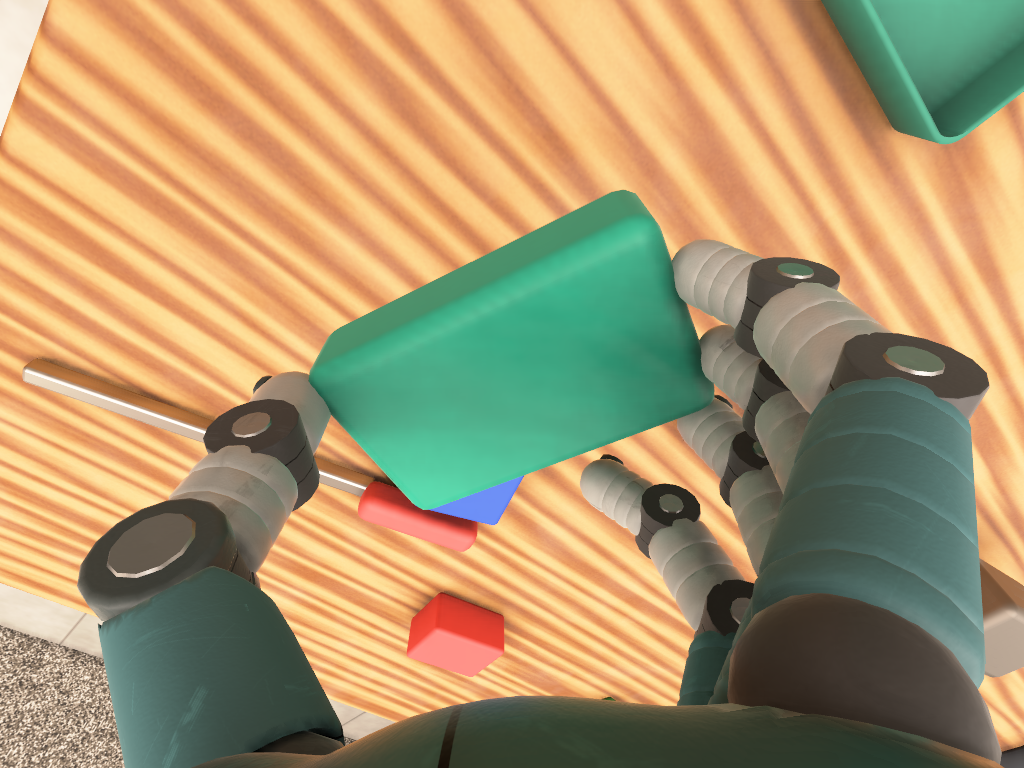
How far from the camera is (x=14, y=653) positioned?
73.97 inches

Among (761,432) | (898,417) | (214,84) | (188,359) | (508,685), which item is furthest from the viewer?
(508,685)

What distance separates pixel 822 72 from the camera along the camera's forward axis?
238 millimetres

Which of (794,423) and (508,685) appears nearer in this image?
(794,423)

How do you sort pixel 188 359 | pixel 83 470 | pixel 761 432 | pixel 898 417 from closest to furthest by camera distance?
pixel 898 417 → pixel 761 432 → pixel 188 359 → pixel 83 470

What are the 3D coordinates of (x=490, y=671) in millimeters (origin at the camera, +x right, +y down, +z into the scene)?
(-23, 307, 552)

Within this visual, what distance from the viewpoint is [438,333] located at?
0.126 m

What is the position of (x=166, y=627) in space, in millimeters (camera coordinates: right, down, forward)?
(-51, 36, 77)

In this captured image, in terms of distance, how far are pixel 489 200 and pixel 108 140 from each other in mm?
185

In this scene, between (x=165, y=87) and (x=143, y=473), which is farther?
(x=143, y=473)

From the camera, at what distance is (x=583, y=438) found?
0.146m

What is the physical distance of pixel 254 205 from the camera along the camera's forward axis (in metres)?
0.268

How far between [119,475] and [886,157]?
52.1 cm

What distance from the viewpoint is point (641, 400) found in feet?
0.455

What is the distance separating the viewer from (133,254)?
0.925 ft

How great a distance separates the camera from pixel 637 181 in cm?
26.5

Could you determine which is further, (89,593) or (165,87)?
(165,87)

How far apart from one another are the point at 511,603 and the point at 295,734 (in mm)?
441

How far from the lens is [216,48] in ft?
0.750

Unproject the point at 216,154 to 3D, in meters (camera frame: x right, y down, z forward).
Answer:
(-0.145, -0.113, 0.254)

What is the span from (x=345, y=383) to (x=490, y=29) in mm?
184

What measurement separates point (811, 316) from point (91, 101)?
1.025 ft

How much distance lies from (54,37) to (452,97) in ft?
0.568
